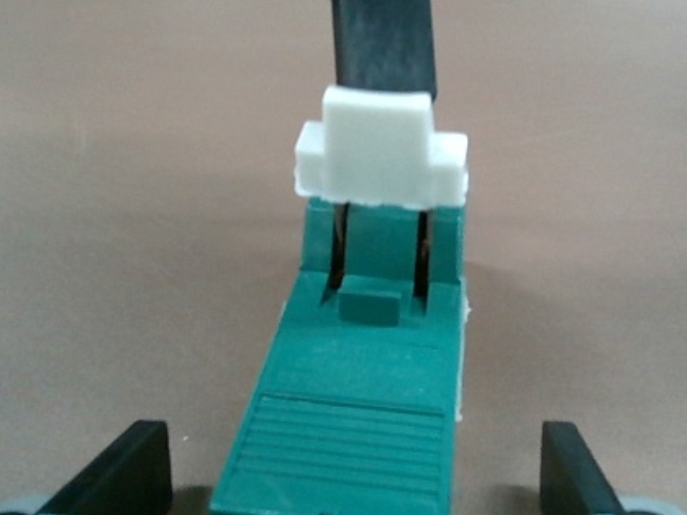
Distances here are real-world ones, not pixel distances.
What distance separates the spot at pixel column 292, row 433 from the spot at pixel column 304, row 309? Tell me briefly. Answer: Around 3.5 centimetres.
Judging from the image, how far is the spot at pixel column 495, row 74 from the spot at pixel column 536, row 205? Answer in a sentence. Answer: They're about 14.7 centimetres apart.
What depth does the camera see the spot at pixel column 495, row 74 at? Tell me briefly. Answer: 36.3 centimetres.
Camera-to-spot at pixel column 20, row 36 range? Tell me briefly. Answer: Estimated at 43.2 centimetres.
Please report the distance between the lens and the spot at pixel column 304, row 309. Answer in a sentence. Answer: It's 15.4 centimetres away.
